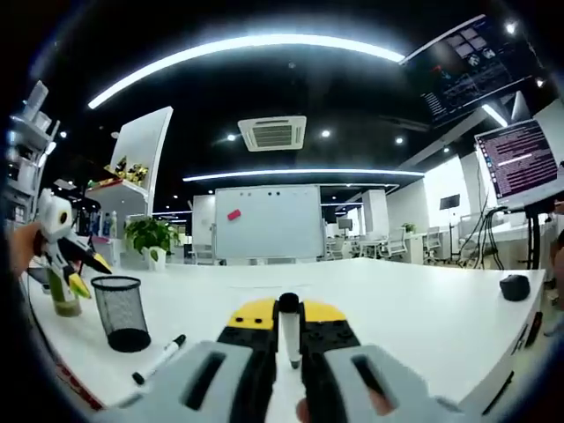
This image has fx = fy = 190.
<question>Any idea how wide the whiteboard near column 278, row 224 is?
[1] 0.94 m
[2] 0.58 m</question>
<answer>2</answer>
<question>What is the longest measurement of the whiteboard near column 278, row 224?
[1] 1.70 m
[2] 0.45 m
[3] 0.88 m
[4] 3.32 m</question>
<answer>3</answer>
